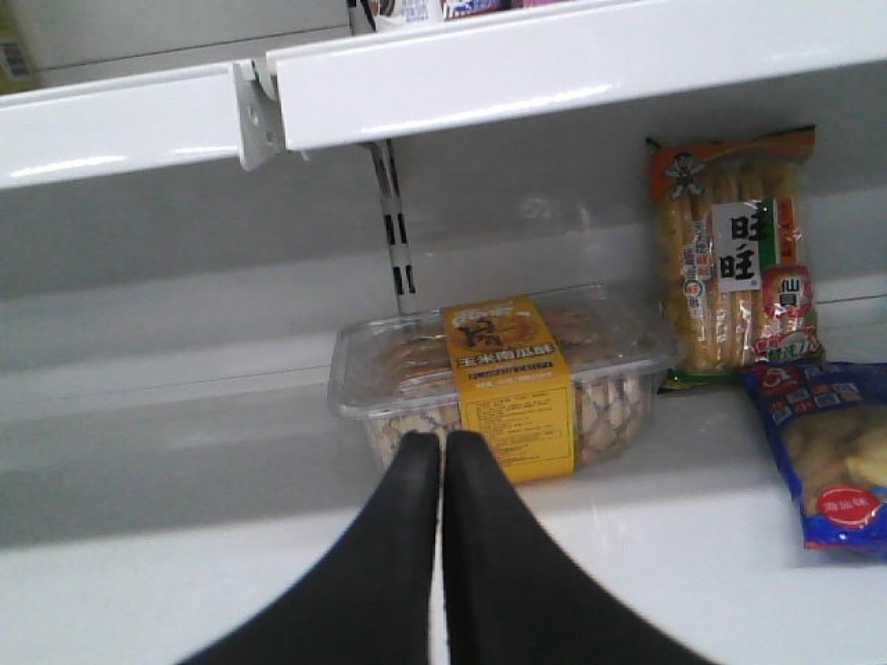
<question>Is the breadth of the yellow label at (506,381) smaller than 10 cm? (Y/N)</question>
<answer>Y</answer>
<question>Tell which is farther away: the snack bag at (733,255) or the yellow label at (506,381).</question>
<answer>The snack bag</answer>
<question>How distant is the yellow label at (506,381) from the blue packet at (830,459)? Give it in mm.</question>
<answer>194 mm</answer>
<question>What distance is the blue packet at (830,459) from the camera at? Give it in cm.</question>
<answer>40.5 cm</answer>
